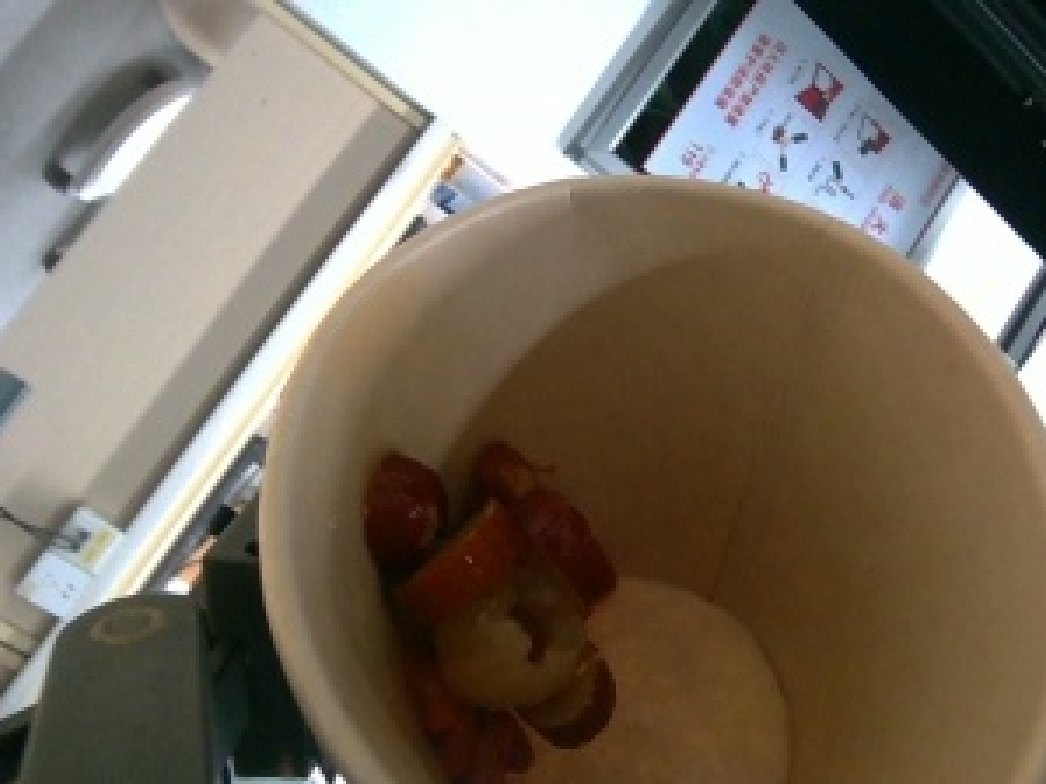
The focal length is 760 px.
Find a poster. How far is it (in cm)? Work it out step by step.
Pixel: (788, 131)
Edge pixels: (706, 78), (921, 229)
Apparent span = √((921 - 706)² + (229 - 78)²) = 263 px
Real span ≈ 57.5 cm
Distance = focal length · real span / apparent span = 760 · 57.5 / 263 = 166.2 cm
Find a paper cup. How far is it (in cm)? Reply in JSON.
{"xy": [659, 327], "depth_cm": 11.4}
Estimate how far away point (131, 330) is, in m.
1.311
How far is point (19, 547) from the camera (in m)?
1.279
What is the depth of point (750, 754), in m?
0.132
